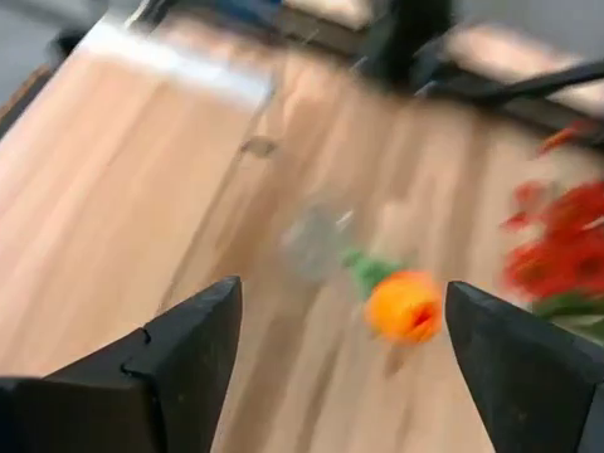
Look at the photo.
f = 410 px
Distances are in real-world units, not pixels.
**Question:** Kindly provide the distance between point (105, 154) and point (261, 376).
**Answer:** 27.8 cm

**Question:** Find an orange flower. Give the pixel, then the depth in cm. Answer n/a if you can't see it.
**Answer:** (402, 308), 19.5 cm

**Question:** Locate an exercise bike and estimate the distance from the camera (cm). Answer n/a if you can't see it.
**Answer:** n/a

